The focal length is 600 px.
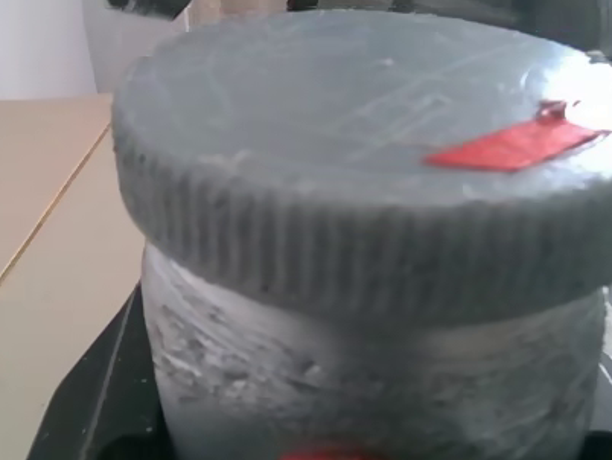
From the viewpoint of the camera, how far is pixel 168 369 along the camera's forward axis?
6.0 cm

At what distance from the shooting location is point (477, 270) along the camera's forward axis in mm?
53

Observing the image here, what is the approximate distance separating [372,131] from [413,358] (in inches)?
0.89

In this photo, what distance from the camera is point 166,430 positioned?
62mm

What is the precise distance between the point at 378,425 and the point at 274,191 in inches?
0.99

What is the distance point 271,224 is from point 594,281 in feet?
0.10

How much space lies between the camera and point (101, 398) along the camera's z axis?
6.3 centimetres

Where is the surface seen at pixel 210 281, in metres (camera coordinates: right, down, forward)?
(-0.009, 0.005, 0.056)

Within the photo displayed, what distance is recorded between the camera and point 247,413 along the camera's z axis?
0.06m

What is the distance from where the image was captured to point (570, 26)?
11.1 cm

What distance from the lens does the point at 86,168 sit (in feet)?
1.80

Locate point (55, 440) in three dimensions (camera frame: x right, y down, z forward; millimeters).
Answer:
(-25, 21, 58)

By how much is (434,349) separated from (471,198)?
16 millimetres

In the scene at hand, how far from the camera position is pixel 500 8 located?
0.454ft

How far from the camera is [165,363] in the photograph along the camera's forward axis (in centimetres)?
6.0

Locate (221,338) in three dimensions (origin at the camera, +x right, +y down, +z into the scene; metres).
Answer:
(-0.008, 0.010, 0.057)

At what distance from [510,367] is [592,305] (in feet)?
0.04
